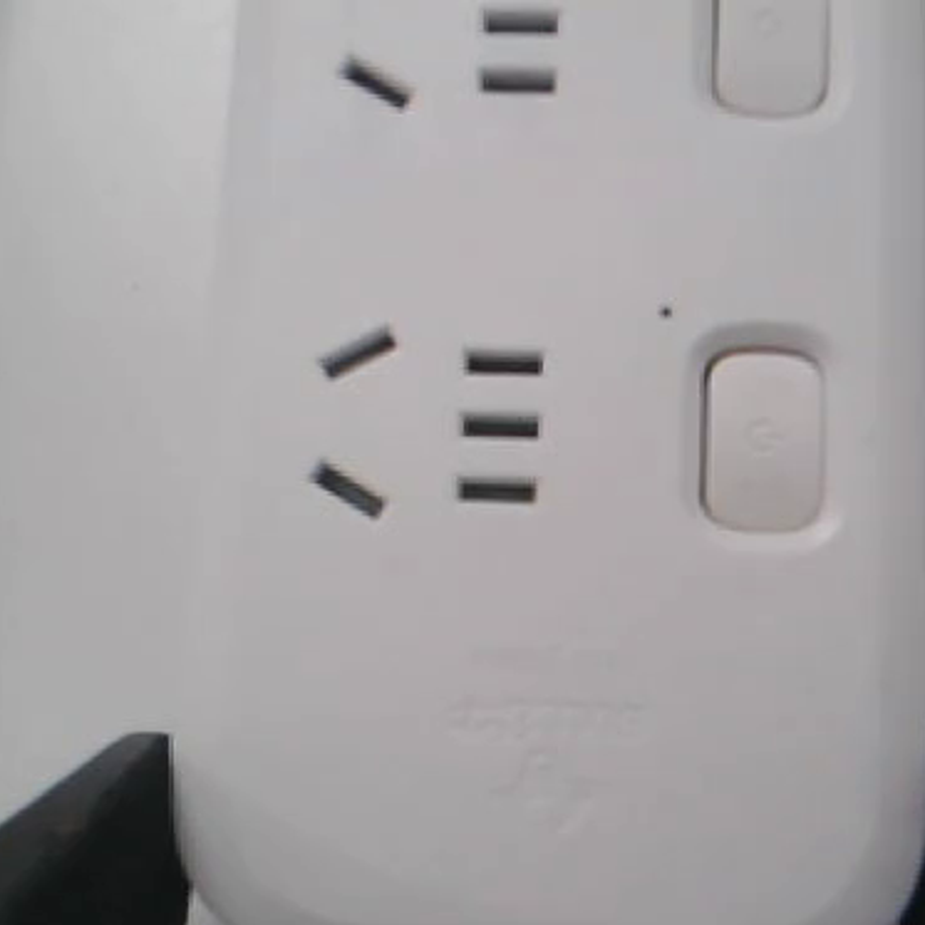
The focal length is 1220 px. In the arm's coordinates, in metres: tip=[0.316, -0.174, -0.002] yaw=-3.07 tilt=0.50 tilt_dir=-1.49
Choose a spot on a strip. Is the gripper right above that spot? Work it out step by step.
Strip: at (566, 621)
Where the gripper would land: (550, 865)
Error right in the picture ≈ 0.002 m
Error up in the picture ≈ 0.023 m
Picture right, in the arm's axes = (cos(yaw), sin(yaw)) = (cos(-3.07), sin(-3.07)) = (-0.997, -0.072)
Picture up, in the arm's axes = (-sin(yaw), cos(yaw)) = (0.072, -0.997)
Move = error right * picture right + error up * picture up = 0.002 * (-0.997, -0.072) + 0.023 * (0.072, -0.997) = (0.000, -0.023) m
New position = tip + move = (0.316, -0.174) + (0.000, -0.023) = (0.316, -0.197) m
Distance to move = sqrt(0.000^2 + (-0.023)^2) = 0.023 m
Lined up (within 0.02 m)? 0.023 >= 0.02, so no
